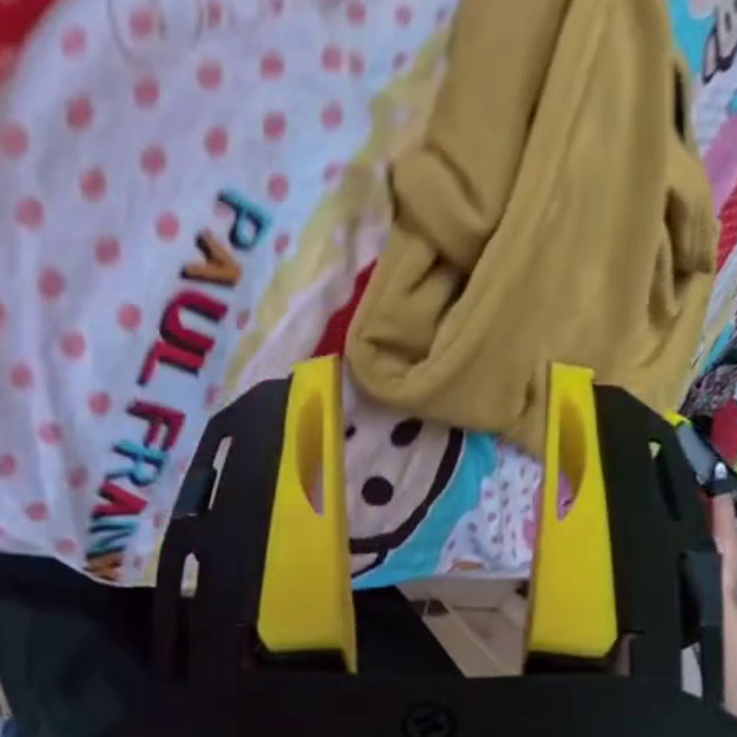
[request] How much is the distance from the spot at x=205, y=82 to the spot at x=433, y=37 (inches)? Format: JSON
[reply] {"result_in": 3.4}
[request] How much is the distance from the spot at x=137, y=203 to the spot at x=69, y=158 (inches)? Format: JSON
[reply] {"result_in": 0.9}
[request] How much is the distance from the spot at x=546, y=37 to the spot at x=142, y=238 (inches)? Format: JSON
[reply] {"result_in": 6.5}
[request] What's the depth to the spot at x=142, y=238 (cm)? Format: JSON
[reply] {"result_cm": 11.9}
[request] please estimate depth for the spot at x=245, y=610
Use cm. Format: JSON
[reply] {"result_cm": 6.8}
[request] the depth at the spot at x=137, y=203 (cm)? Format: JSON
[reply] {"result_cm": 11.4}
